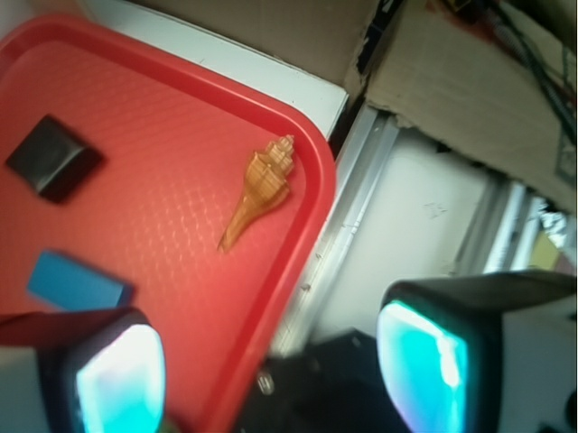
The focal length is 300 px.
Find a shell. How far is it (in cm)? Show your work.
Location: (265, 189)
Edges: (244, 188), (282, 202)
Span in pixels = sqrt((282 - 244)^2 + (202 - 188)^2) = 40 px
Physical span ≈ 2.6 cm
Distance from the camera = focal length * physical span / span in pixels = 300 * 2.6 / 40 = 19.5 cm
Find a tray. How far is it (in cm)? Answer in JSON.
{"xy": [177, 128], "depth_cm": 20.7}
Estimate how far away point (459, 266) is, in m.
0.208
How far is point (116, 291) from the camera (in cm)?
18.0
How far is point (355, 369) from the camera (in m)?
0.176
